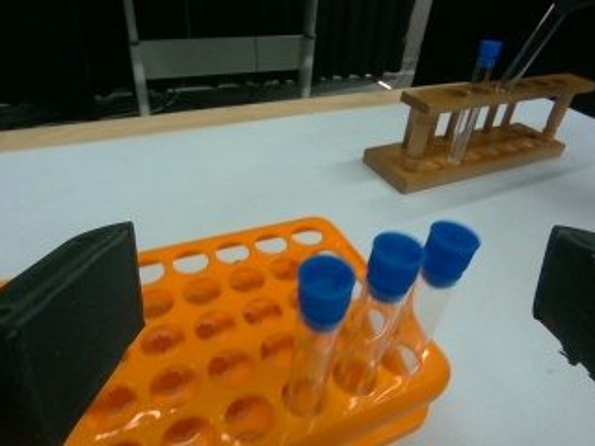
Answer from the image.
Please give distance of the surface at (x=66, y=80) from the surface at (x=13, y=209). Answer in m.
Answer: 1.48
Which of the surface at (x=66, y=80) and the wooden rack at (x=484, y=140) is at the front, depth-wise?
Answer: wooden rack at (x=484, y=140)
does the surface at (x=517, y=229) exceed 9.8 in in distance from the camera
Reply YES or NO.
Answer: YES
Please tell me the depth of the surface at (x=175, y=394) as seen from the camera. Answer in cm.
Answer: 15
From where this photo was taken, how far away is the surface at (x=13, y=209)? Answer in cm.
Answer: 31
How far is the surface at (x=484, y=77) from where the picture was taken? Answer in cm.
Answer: 36
